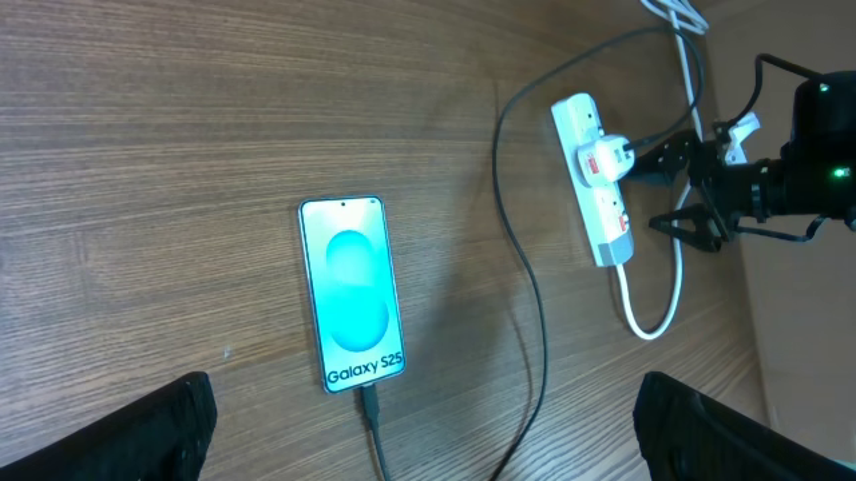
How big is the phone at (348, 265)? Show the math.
True span ≈ 14.4 cm
Endpoints: (339, 198), (366, 383)
Apparent span = √((366 - 339)² + (383 - 198)²) = 187 px
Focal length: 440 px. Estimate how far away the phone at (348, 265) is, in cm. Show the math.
Depth = focal length × true span / apparent span = 440 × 14.4 / 187 = 33.9 cm
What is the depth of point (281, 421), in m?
0.303
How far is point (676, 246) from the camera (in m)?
0.630
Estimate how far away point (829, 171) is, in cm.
37.3
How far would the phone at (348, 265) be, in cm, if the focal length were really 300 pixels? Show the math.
Depth = focal length × true span / apparent span = 300 × 14.4 / 187 = 23.1 cm
